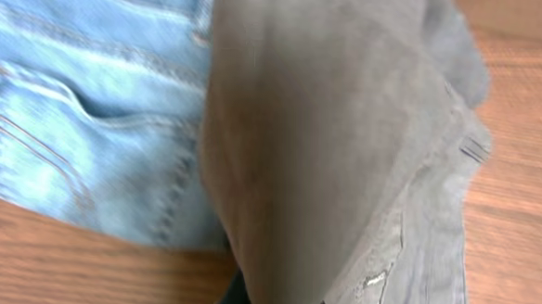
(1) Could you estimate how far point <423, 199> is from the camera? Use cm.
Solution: 24.9
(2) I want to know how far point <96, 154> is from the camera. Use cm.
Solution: 20.9
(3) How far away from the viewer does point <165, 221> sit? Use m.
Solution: 0.217
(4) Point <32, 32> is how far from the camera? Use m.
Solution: 0.199
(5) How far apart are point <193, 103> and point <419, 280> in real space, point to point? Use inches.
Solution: 8.9
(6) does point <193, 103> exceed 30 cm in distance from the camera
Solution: No
